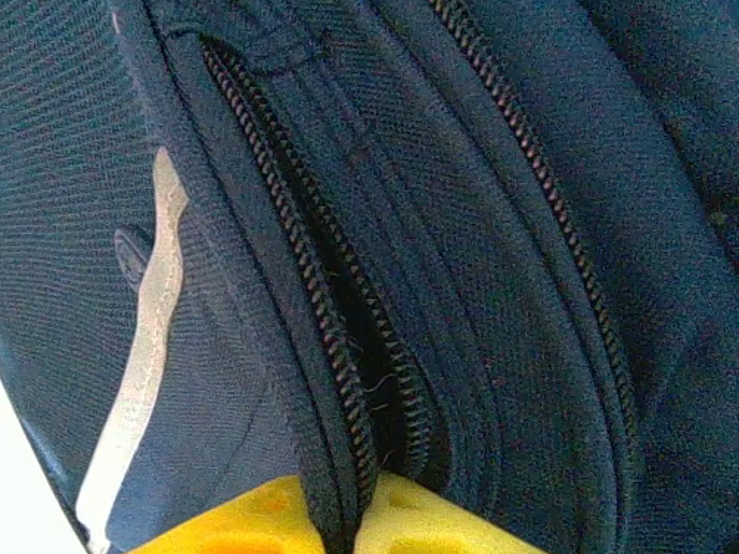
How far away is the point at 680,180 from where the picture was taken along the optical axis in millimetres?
99

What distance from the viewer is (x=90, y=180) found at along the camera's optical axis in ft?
0.426

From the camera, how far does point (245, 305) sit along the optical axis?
0.078 m

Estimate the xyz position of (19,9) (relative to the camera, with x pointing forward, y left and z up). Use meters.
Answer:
(0.127, 0.079, 0.060)

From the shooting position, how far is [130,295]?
0.434 ft

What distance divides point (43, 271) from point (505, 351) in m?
0.131

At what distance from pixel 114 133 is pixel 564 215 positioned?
9.0cm

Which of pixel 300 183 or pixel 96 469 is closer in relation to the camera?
pixel 300 183

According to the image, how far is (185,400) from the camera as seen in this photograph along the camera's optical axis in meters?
0.128

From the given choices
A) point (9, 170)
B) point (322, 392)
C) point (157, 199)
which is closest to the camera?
point (322, 392)

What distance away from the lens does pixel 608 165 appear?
3.84 inches

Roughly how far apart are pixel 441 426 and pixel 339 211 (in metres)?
0.039

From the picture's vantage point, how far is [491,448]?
10.1 cm

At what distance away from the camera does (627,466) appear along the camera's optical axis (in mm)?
98

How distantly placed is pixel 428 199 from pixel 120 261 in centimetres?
7.8

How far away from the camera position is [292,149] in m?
0.087

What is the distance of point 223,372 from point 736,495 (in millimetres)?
104

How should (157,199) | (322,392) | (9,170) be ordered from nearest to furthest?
(322,392), (157,199), (9,170)

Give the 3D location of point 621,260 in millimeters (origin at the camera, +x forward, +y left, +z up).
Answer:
(100, -42, 3)

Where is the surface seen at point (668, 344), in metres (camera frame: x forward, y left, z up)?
(0.103, -0.052, -0.012)

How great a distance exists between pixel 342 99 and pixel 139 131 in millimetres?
46

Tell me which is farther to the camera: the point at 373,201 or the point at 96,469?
the point at 96,469
